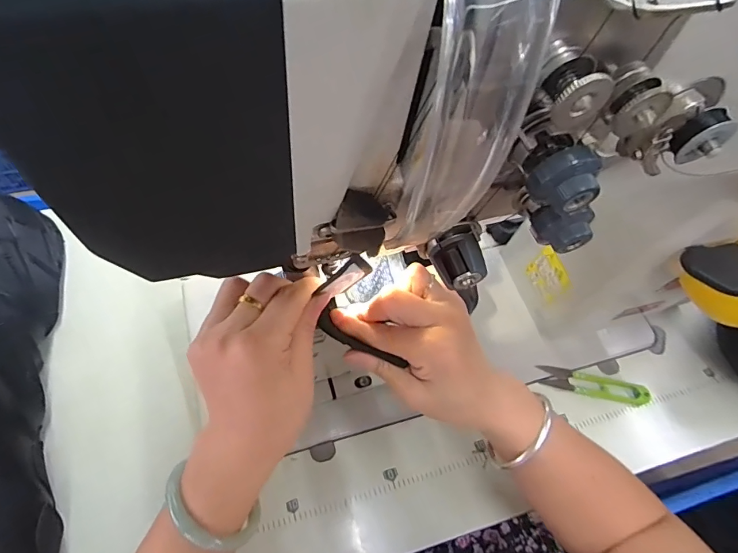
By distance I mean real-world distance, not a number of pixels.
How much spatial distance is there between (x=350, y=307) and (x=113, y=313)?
0.34 metres

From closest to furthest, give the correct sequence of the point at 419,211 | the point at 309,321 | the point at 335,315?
1. the point at 419,211
2. the point at 309,321
3. the point at 335,315

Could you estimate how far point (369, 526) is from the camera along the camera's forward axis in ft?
1.31

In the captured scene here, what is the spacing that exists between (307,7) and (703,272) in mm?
356

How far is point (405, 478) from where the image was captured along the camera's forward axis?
42.2cm

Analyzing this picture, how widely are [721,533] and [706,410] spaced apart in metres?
0.34

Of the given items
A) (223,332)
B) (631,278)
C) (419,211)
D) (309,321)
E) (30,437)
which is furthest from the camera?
(631,278)

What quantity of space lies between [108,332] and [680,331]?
0.69 meters

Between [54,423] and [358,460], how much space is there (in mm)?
315

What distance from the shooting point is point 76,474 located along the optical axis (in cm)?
39.1

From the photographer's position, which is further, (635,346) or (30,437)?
(635,346)

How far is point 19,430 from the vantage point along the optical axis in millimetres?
338

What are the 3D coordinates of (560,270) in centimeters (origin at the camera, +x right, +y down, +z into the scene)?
(20.1, -0.6, 45.8)

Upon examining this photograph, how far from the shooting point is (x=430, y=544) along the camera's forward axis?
0.40 m

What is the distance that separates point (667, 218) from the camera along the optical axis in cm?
34.9

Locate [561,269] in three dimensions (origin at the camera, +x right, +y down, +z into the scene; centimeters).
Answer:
(20.2, -0.7, 45.6)

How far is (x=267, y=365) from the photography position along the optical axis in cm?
22.5

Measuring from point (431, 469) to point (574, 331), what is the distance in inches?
9.58

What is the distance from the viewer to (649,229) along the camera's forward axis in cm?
36.7

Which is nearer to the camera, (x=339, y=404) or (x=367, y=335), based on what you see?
(x=367, y=335)

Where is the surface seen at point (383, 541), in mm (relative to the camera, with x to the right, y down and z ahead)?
(13, 249, 395)

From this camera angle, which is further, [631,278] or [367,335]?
[631,278]

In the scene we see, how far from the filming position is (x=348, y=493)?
41.1 centimetres
